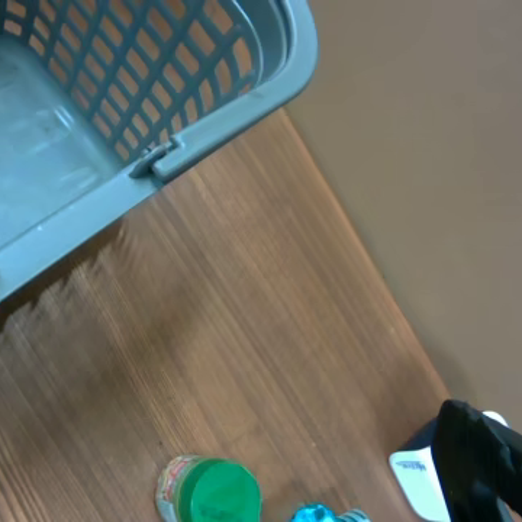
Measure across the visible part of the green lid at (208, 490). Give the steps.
Actual size ≈ 6.6 cm
Edge pixels: (181, 490), (258, 490)
Apparent size = 258 - 181 = 77 px
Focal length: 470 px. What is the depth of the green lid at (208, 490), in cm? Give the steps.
Depth = focal length · actual size / apparent size = 470 · 6.6 / 77 = 40.3 cm
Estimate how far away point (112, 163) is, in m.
0.48
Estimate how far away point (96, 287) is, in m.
0.48
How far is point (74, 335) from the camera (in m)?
0.45
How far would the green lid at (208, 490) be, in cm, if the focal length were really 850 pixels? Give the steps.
Depth = focal length · actual size / apparent size = 850 · 6.6 / 77 = 72.9 cm
